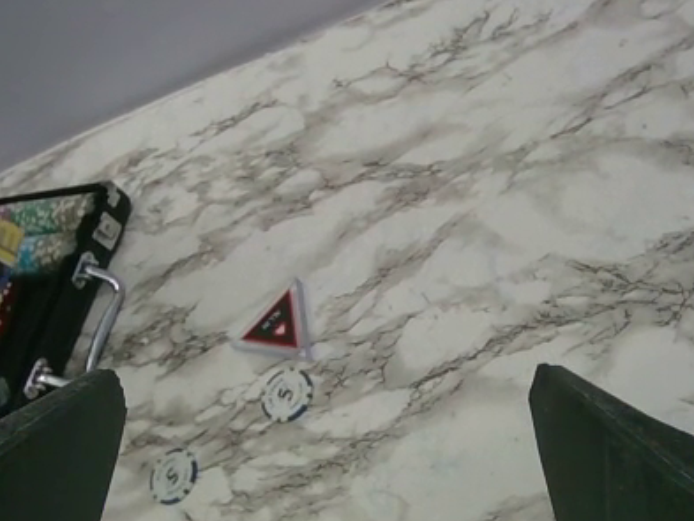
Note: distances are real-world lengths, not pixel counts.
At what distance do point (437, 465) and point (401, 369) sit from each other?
2.76 inches

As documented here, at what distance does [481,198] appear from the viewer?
49.8cm

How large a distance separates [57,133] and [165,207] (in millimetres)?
251

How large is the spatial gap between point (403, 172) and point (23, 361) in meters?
0.35

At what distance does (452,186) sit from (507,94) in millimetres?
90

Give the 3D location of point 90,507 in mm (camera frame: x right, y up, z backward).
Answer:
(-48, -46, -128)

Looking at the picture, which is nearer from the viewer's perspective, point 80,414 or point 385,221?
point 80,414

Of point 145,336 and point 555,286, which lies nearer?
point 555,286

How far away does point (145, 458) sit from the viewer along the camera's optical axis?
0.51 m

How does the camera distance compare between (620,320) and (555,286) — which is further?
(555,286)

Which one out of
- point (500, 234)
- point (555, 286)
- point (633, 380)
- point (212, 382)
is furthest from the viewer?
point (212, 382)

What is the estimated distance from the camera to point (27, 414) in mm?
115

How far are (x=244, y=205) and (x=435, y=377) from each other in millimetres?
259

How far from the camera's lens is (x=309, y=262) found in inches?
21.35

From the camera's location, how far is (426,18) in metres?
0.64

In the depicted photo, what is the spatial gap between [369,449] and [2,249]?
1.121 ft

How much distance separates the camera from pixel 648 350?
386 millimetres

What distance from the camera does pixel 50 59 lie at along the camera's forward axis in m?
0.74

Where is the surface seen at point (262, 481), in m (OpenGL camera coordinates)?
(-0.056, -0.147, -0.456)

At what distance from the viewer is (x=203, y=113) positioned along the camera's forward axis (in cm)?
72.2

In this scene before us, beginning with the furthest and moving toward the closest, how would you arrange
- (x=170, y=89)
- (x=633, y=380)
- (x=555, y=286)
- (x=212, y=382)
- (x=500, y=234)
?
(x=170, y=89), (x=212, y=382), (x=500, y=234), (x=555, y=286), (x=633, y=380)

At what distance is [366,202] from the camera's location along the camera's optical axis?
549mm

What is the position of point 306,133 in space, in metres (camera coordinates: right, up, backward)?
(-0.036, 0.113, -0.628)
